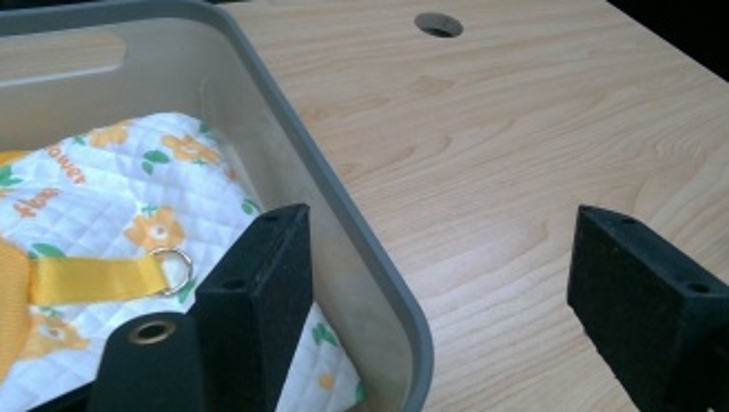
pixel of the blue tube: No blue tube in view.
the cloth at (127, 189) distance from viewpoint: 25 centimetres.
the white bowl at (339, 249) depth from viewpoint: White bowl not found.
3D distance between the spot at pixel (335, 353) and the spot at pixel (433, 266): 9 centimetres.
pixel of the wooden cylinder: No wooden cylinder in this image.
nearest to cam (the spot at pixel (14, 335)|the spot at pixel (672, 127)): The spot at pixel (14, 335).
